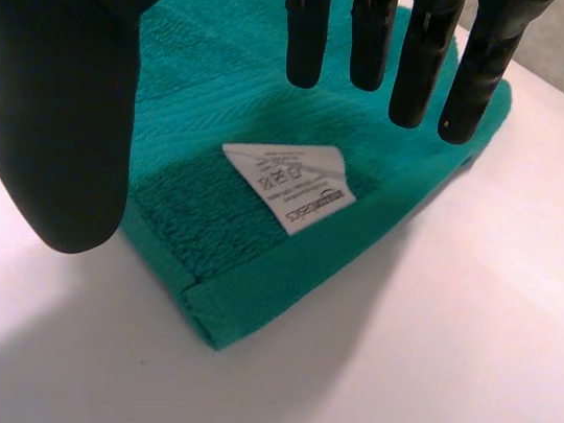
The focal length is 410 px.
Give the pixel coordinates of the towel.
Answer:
(219, 93)

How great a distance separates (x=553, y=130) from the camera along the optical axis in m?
0.394

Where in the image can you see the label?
[286, 189]

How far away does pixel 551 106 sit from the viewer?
0.484 metres

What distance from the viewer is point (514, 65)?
0.580 m

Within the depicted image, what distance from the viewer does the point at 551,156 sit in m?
0.327

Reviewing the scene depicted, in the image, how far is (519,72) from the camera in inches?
21.98

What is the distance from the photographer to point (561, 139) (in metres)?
0.380
